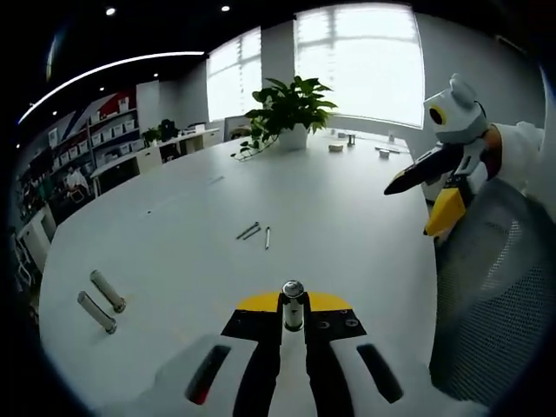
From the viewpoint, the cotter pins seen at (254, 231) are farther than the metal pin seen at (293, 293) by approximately 19.3 centimetres.
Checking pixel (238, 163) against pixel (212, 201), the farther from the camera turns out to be pixel (238, 163).
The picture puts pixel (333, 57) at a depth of 175.8 centimetres.
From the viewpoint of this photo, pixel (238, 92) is 286.3 centimetres away.
